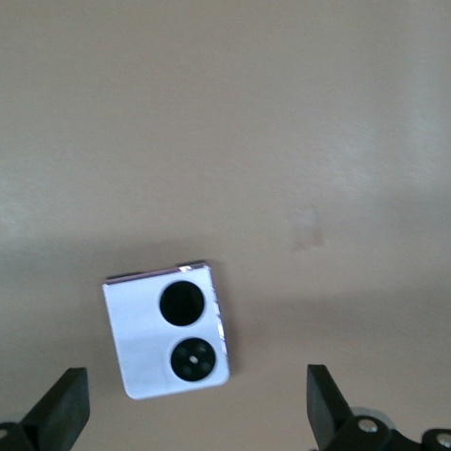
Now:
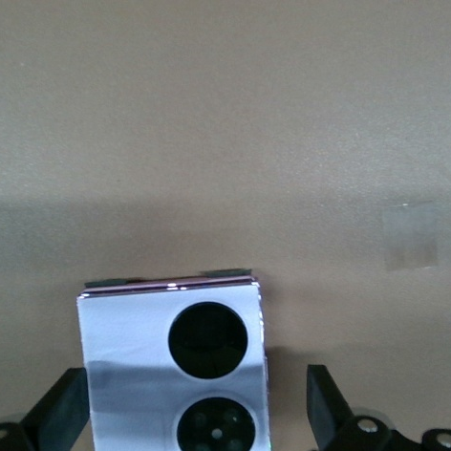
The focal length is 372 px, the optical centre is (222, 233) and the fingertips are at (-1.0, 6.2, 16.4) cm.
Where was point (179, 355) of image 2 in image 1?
[166, 314]
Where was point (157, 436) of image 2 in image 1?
[158, 364]
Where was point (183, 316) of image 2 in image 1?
[166, 290]
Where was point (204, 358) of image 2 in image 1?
[181, 314]
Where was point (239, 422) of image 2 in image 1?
[206, 351]
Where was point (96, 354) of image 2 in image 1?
[117, 318]
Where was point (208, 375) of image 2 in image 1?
[184, 325]
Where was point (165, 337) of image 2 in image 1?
[157, 304]
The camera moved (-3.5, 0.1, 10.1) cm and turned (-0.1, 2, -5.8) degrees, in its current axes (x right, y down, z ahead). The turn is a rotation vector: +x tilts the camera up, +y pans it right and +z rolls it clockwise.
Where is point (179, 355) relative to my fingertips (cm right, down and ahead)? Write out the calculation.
Match in image 1: (166, 314)
Lens distortion: small
Without the rotation = (166, 314) rotated by (0.1, -2, 5.8) degrees = (145, 307)
Parallax in y = 307 − 355 = -48 px
Pixels from centre = 307 − 233 = 74 px
Depth = (focal length × move down − pixels from centre × move ahead) ÷ parallax = (372 × 0.1 − 74 × 10.1) ÷ (-48) = (37.2 − 747.4) ÷ (-48) = -710.2 ÷ (-48) = 14.8 cm
Right of the camera = (x − centre x) × depth ÷ focal length = (179 − 222) × 14.8 ÷ 372 = -1.7 cm
Down from the camera = (y − centre y) × depth ÷ focal length = (355 − 233) × 14.8 ÷ 372 = 4.9 cm
From the fingertips = (right, down, depth) − fingertips = (-1.7, 4.9, 14.8) − (-1.0, 6.2, 16.4) = (-0.7, -1.3, -1.6) cm
Between the fingers? maybe
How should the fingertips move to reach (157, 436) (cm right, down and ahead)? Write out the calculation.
Match in image 1: (158, 364)
Lens distortion: small
Without the rotation = (158, 364) rotated by (0.1, -2, 5.8) degrees = (132, 356)
Parallax in y = 356 − 436 = -80 px
Pixels from centre = 356 − 233 = 123 px
Depth = (focal length × move down − pixels from centre × move ahead) ÷ parallax = (372 × 0.1 − 123 × 10.1) ÷ (-80) = (37.2 − 1242.3) ÷ (-80) = -1205.1 ÷ (-80) = 15.1 cm
Right of the camera = (x − centre x) × depth ÷ focal length = (157 − 222) × 15.1 ÷ 372 = -2.6 cm
Down from the camera = (y − centre y) × depth ÷ focal length = (436 − 233) × 15.1 ÷ 372 = 8.2 cm
From the fingertips = (right, down, depth) − fingertips = (-2.6, 8.2, 15.1) − (-1.0, 6.2, 16.4) = (-1.6, 2.0, -1.3) cm
Between the fingers? no
